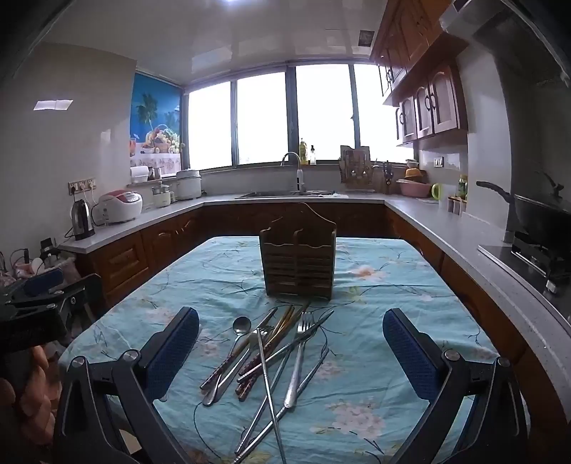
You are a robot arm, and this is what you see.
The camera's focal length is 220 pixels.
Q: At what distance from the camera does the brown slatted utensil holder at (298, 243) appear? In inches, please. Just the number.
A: 16.7
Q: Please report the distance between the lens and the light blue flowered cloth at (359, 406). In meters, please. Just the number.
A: 0.199
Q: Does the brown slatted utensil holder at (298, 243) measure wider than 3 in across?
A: yes
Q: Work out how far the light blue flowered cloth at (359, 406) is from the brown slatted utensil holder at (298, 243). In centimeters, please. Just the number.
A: 30.4
